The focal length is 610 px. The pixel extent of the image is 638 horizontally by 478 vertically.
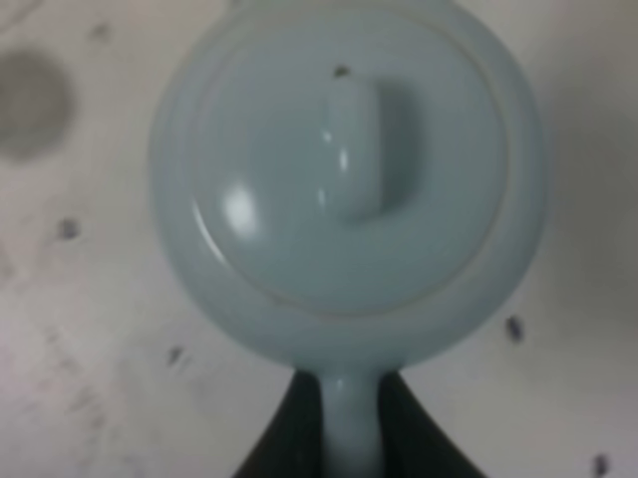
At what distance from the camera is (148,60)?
0.30 metres

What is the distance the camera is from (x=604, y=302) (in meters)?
0.28

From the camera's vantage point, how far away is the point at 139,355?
0.975ft

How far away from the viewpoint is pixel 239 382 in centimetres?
29.4

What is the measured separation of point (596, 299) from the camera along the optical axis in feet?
0.93

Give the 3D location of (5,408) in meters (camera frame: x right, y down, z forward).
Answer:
(-0.156, 0.083, 0.302)

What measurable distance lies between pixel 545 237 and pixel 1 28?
11.16 inches

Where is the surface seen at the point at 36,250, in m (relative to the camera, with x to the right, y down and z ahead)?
(-0.140, 0.005, 0.301)

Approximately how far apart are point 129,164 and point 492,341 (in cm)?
19.4

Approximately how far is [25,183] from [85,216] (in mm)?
34

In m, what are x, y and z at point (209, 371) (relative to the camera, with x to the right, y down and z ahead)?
(-0.054, 0.064, 0.295)

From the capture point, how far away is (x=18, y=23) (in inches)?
11.91

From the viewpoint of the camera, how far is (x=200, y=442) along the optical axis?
29.5 cm

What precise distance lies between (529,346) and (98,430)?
21.1cm

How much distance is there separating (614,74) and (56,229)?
0.906 ft

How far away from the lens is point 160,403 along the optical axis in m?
0.30

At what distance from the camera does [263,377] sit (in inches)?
11.54

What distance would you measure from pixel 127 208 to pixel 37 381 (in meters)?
0.10
